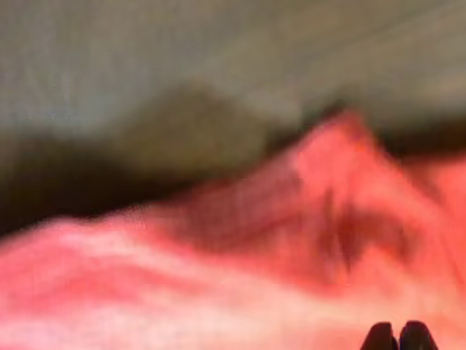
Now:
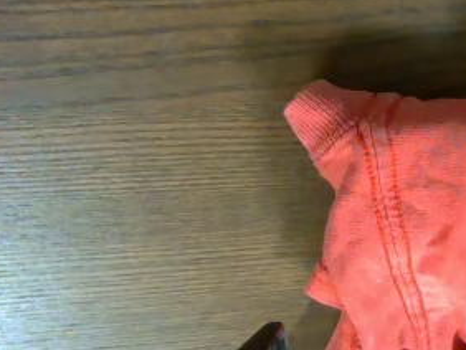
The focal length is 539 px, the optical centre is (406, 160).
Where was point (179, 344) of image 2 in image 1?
out of view
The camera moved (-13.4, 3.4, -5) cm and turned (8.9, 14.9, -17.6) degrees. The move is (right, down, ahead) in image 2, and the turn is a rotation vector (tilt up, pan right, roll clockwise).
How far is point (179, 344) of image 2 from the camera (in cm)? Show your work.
Same point in image 1: out of view, so can't triangulate
Depth by eye ≈ 21.2 cm
